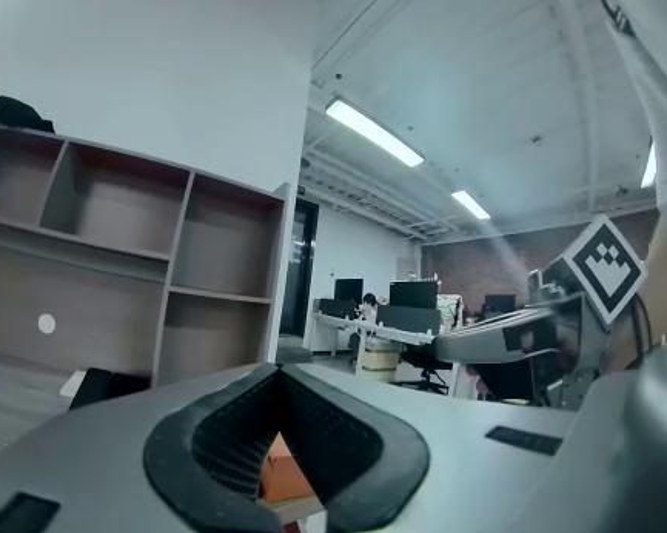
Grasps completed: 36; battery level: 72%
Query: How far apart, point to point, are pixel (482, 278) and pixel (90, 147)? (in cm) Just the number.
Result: 584.3
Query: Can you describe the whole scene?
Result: A gripper with dark fingers is in the foreground of an office-like room. An open shelving unit stands against a white wall on the left, and desks with monitors are in the background. Long bright lights hang from the white ceiling.
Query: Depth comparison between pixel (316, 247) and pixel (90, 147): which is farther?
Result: pixel (316, 247)
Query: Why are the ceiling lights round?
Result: They aren't round; they're long and straight.
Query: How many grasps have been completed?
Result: 36 grasps have been completed.
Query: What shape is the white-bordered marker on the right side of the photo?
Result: A diamond
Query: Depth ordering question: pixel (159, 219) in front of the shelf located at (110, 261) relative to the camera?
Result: No.
